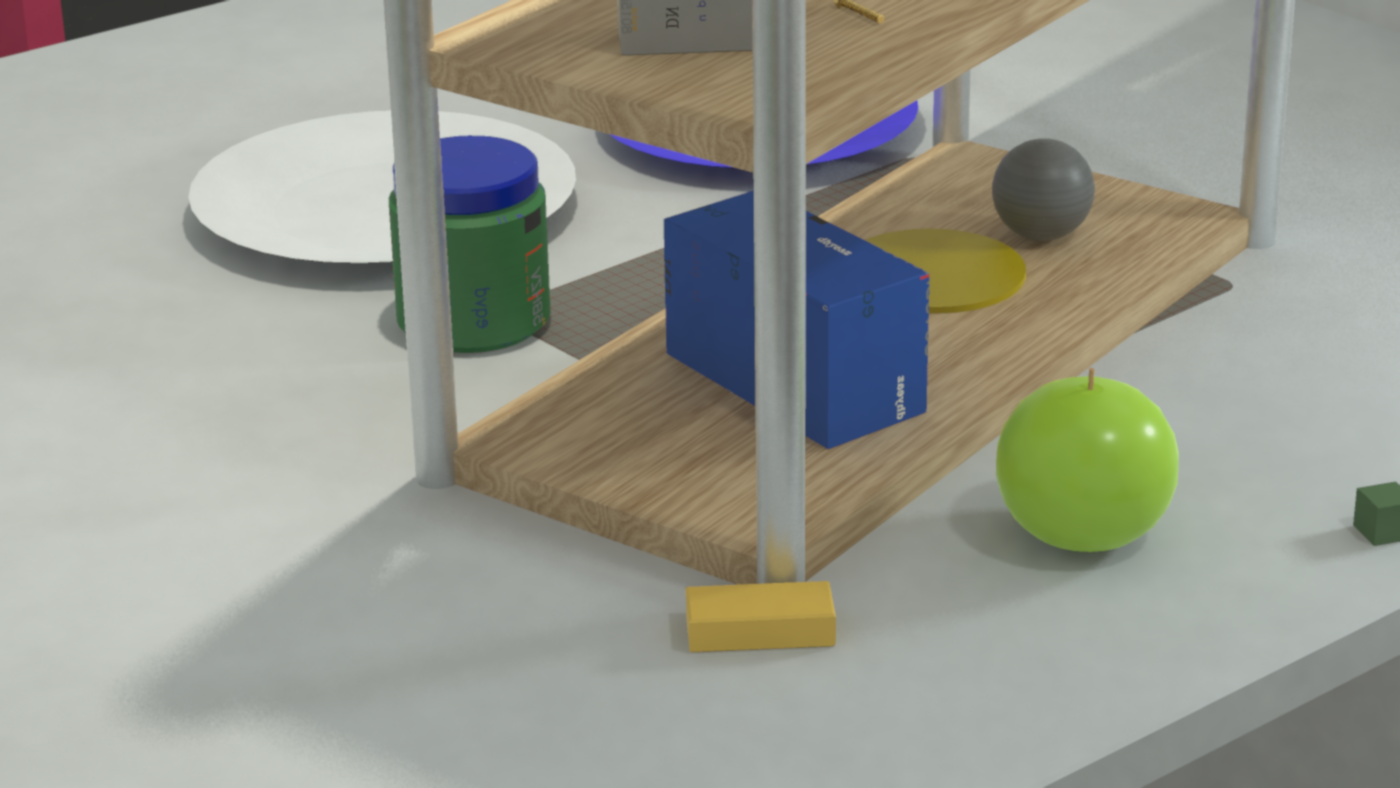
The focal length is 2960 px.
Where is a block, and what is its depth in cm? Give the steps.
Pixel: (1378, 513)
Edge pixels: (1376, 485), (1376, 545)
Span in the image = 545 - 485 = 60 px
Actual span ≈ 2.8 cm
Depth = focal length × actual span / span in the image = 2960 × 2.8 / 60 = 138.1 cm
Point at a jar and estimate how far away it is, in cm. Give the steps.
Pixel: (489, 243)
Edge pixels: (491, 136), (503, 348)
Span in the image = √((503 - 491)² + (348 - 136)²) = 212 px
Actual span ≈ 11.4 cm
Depth = focal length × actual span / span in the image = 2960 × 11.4 / 212 = 159.2 cm
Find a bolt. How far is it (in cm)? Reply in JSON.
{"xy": [859, 10], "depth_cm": 137.1}
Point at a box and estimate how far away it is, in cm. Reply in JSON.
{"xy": [842, 318], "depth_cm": 140.8}
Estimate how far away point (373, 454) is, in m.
1.476
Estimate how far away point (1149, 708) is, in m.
1.262
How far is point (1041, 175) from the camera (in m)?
1.614
